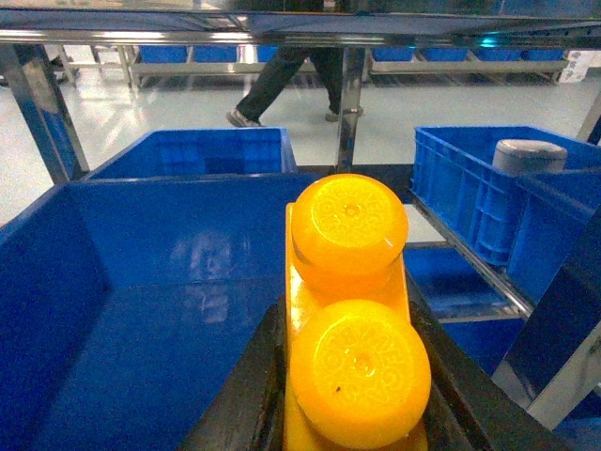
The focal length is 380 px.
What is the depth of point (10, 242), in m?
0.37
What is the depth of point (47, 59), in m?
0.74
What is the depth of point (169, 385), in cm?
42.1
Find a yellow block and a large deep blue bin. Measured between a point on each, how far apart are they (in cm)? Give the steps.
Yellow block: at (358, 382), depth ≈ 6.4 cm
Large deep blue bin: at (138, 286), depth ≈ 56.6 cm
Gap across the image ≈ 26.8 cm
Depth gap = 56.6 - 6.4 = 50.2 cm
Total distance = sqrt(gap across the image^2 + depth gap^2) = sqrt(26.8^2 + 50.2^2) = 56.9 cm
